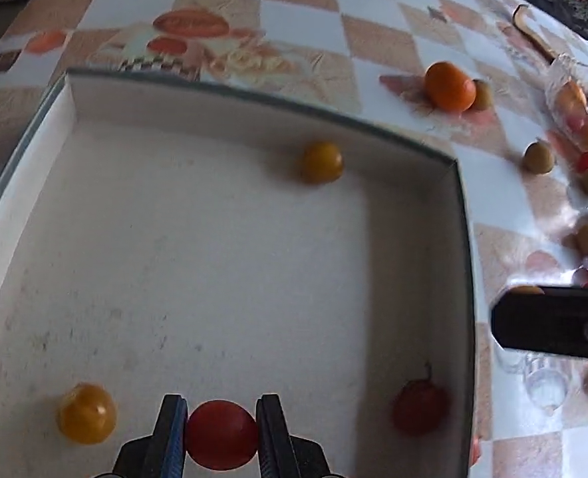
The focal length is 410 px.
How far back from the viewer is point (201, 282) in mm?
171

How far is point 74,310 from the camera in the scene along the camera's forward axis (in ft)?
0.50

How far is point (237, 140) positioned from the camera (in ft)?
0.69

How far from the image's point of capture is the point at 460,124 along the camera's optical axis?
28.0 cm

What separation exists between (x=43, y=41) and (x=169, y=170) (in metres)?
0.16

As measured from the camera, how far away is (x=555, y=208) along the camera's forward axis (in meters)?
0.28

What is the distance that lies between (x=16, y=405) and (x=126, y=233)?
0.09 metres

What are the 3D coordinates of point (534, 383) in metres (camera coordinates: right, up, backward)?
(0.145, -0.076, -0.201)

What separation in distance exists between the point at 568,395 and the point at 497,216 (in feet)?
0.40

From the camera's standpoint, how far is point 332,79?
26.2 cm

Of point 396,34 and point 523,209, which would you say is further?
point 396,34

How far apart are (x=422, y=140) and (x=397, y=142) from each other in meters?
0.06

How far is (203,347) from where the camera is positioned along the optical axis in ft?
0.52

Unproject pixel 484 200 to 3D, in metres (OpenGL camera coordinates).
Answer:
(0.126, 0.028, -0.250)

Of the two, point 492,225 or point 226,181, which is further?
point 492,225

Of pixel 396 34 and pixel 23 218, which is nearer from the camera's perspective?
pixel 23 218

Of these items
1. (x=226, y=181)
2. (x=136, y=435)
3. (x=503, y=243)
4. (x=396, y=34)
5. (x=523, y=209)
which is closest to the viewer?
(x=136, y=435)

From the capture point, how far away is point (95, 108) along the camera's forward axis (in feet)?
0.63

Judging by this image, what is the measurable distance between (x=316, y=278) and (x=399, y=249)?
0.166ft

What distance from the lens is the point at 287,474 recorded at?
78 mm

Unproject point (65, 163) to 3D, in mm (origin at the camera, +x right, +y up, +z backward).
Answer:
(-113, 42, -182)

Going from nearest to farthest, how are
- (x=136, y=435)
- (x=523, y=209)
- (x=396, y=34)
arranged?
1. (x=136, y=435)
2. (x=523, y=209)
3. (x=396, y=34)

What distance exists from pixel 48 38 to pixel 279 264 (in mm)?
228
